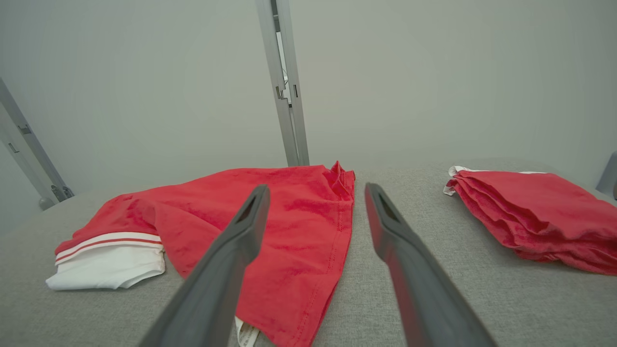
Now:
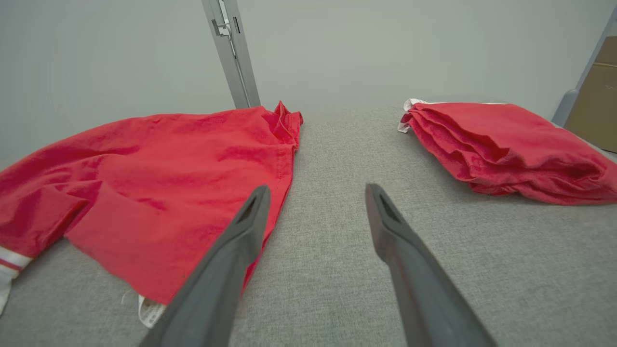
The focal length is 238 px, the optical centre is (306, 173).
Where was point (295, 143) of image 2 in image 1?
[352, 200]
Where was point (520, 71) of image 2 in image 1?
[563, 132]
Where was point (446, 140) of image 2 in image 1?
[490, 208]
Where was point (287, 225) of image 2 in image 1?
[351, 274]
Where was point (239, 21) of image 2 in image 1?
[297, 88]
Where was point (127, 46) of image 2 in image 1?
[204, 104]
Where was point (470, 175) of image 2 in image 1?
[515, 243]
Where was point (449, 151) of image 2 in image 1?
[494, 219]
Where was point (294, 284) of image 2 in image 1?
[362, 327]
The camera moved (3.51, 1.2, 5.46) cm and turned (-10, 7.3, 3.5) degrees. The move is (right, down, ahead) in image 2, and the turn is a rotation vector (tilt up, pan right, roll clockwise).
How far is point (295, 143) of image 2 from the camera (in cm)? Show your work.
In image 1: (352, 200)
Lens distortion: small
Corrected for the turn = (352, 200) rotated by (10, -7.3, -3.5) degrees = (321, 156)
Shift in x = 321 - 295 = 26 px
Pixels from centre = 321 - 306 = 15 px
Depth = (focal length × move right - pixels from centre × move ahead) / shift = (238 × 3.51 - 15 × 5.46) / 26 = (835.38 - 81.9) / 26 = 753.48 / 26 = 29.0 cm
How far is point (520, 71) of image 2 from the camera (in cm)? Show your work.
In image 1: (563, 132)
Lens distortion: too large to triangulate
Depth by eye ≈ 65.4 cm
